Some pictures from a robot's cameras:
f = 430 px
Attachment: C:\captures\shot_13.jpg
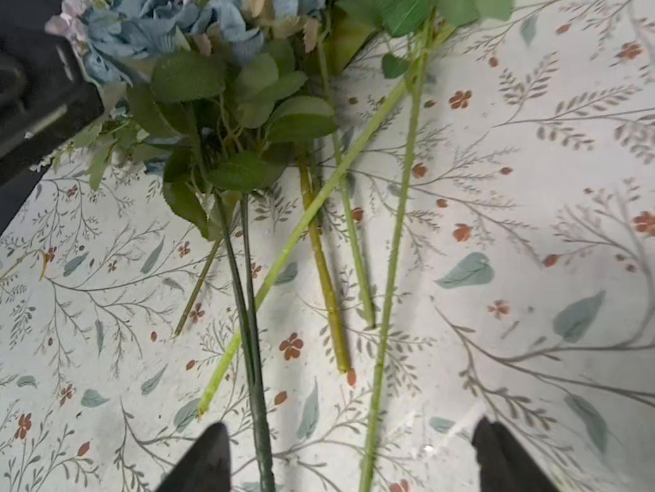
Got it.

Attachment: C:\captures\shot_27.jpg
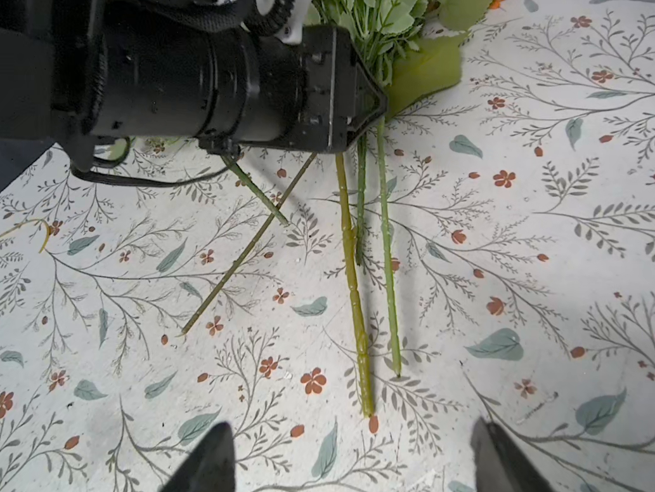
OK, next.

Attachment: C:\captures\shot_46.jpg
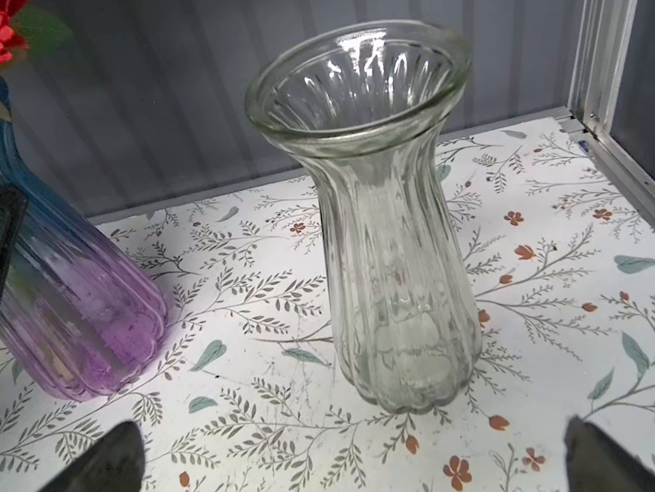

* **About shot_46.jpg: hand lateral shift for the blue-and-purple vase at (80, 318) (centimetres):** 19 to the left
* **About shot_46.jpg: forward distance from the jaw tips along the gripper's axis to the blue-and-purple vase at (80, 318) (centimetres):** 18
